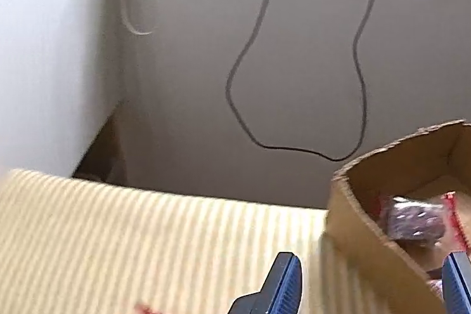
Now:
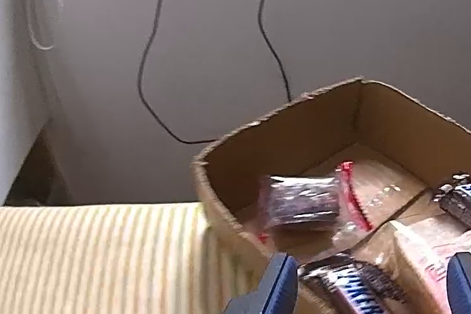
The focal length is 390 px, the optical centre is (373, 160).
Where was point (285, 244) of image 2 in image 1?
hidden
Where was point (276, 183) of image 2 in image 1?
[397, 203]
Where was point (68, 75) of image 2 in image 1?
[153, 62]
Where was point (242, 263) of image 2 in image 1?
[356, 267]
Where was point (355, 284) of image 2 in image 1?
hidden
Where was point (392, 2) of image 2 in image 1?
out of view
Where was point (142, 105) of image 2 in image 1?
[225, 104]
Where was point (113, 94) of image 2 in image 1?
[196, 89]
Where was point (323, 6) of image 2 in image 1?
[413, 41]
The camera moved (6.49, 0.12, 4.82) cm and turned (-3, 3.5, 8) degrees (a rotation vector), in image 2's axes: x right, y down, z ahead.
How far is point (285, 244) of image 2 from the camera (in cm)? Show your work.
Match in image 1: hidden, so can't triangulate
Depth by eye ≈ 24.5 cm
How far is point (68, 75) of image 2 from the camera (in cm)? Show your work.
Match in image 1: (153, 62)
Lens distortion: too large to triangulate
Depth by eye ≈ 42.6 cm
